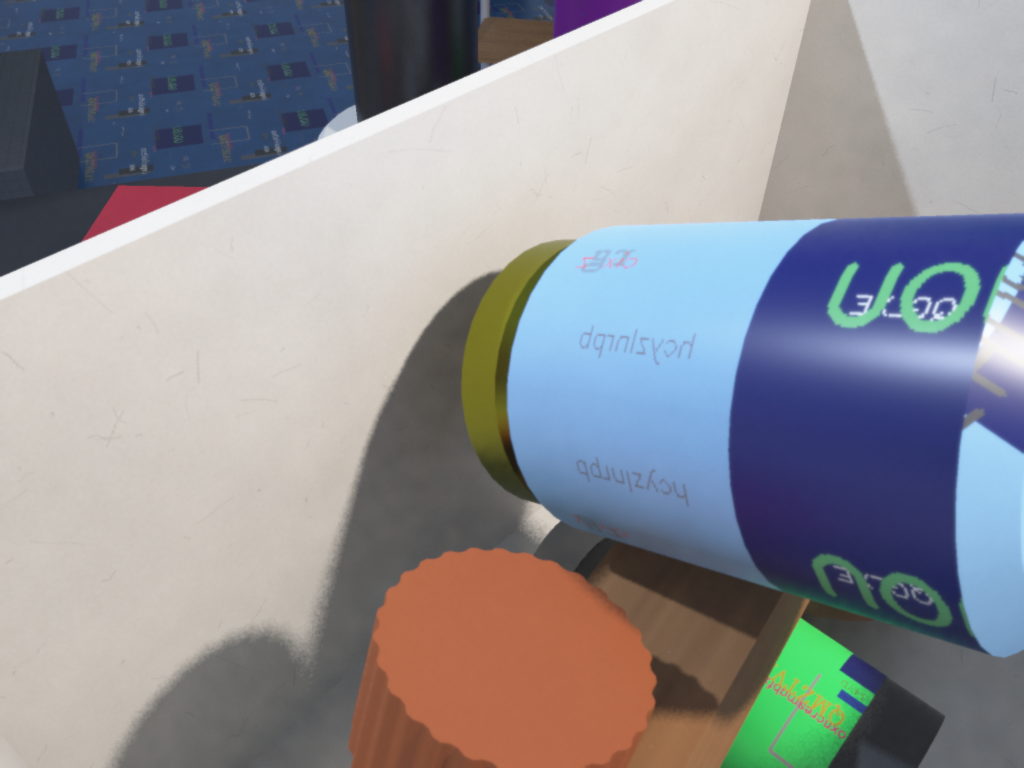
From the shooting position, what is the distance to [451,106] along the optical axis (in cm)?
18.2

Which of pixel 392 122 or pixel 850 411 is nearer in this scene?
pixel 850 411

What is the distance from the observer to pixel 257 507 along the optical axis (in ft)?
0.65

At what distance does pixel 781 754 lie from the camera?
20.5 cm

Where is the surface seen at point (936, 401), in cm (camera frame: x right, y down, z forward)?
(5.7, 0.2, 11.8)

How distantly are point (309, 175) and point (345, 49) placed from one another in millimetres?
2549

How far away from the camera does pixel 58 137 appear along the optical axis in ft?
6.01

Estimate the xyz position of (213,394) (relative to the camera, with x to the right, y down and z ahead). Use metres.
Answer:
(-0.058, 0.002, 0.171)

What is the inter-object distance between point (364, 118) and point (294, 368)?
10.90 inches

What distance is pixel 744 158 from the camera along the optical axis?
0.993 ft

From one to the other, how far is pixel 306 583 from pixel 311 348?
73 millimetres

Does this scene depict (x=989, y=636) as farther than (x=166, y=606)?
No

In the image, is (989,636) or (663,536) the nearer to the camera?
(989,636)

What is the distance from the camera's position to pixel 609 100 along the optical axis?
0.737 ft

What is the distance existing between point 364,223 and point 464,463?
0.10m

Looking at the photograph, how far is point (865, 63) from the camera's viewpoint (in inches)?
11.05

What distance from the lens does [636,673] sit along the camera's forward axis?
14.9cm

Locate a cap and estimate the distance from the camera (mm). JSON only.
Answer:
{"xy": [500, 670], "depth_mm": 142}
